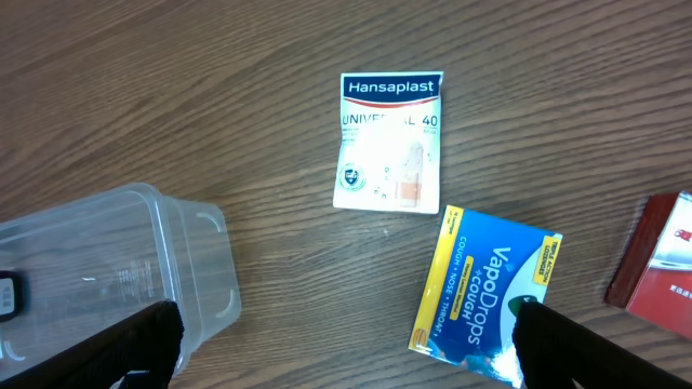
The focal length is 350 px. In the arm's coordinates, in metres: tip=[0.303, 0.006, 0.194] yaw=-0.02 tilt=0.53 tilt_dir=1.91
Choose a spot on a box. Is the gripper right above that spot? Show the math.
Box: pixel (495, 254)
Going straight down, the gripper lands at: (393, 250)
Offset right in the picture: about 0.074 m
Offset up in the picture: about 0.001 m
Picture right, in the arm's axes = (cos(yaw), sin(yaw)) = (cos(-0.02), sin(-0.02)) = (1.000, -0.020)
Picture up, in the arm's axes = (-sin(yaw), cos(yaw)) = (0.020, 1.000)
Move = offset right * picture right + offset up * picture up = 0.074 * (1.000, -0.020) + 0.001 * (0.020, 1.000) = (0.074, 0.000) m
New position = tip + move = (0.303, 0.006) + (0.074, 0.000) = (0.377, 0.006) m
Distance to move = sqrt(0.074^2 + 0.000^2) = 0.074 m
Lined up (within 0.02 m)? 0.074 >= 0.02, so no
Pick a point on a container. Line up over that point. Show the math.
Container: pixel (123, 250)
Going straight down, the gripper lands at: (393, 250)
Offset right in the picture: about -0.271 m
Offset up in the picture: about -0.007 m
Picture right, in the arm's axes = (cos(yaw), sin(yaw)) = (cos(-0.02), sin(-0.02)) = (1.000, -0.020)
Picture up, in the arm's axes = (-sin(yaw), cos(yaw)) = (0.020, 1.000)
Move = offset right * picture right + offset up * picture up = -0.271 * (1.000, -0.020) + (-0.007) * (0.020, 1.000) = (-0.271, -0.002) m
New position = tip + move = (0.303, 0.006) + (-0.271, -0.002) = (0.032, 0.004) m
Distance to move = sqrt((-0.271)^2 + (-0.002)^2) = 0.271 m
Lined up to begin with (within 0.02 m)? 0.271 >= 0.02, so no
